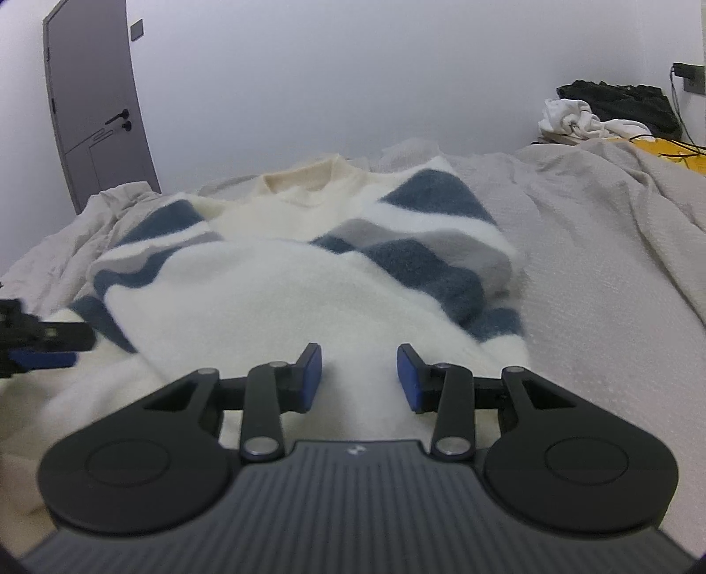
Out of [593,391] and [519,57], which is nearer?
[593,391]

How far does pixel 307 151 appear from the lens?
1101mm

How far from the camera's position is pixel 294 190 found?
0.494 metres

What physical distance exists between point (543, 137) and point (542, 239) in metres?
0.816

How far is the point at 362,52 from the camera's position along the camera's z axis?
0.880 meters

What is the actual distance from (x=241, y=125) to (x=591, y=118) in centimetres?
117.6

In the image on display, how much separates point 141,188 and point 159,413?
1.007m

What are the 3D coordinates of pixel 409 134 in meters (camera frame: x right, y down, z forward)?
(0.164, -0.468, 1.004)

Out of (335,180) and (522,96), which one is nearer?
(335,180)

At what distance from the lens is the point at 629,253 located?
251mm

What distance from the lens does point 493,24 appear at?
0.739 meters

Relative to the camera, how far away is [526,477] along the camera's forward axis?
45 millimetres

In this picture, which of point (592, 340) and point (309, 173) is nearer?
point (592, 340)

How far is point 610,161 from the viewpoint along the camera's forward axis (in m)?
0.360

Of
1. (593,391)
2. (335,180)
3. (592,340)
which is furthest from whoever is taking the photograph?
(335,180)

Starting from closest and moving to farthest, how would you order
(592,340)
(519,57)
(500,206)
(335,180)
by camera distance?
(592,340) < (500,206) < (335,180) < (519,57)

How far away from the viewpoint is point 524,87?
0.832m

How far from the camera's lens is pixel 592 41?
66.6 cm

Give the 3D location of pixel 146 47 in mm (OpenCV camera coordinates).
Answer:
(-939, -1007, 941)

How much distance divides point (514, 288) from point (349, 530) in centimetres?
23.7

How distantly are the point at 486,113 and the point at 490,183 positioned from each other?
66.7 centimetres

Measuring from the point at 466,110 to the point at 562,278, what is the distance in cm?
88.1

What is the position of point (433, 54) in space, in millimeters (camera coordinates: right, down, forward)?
(233, -701, 841)
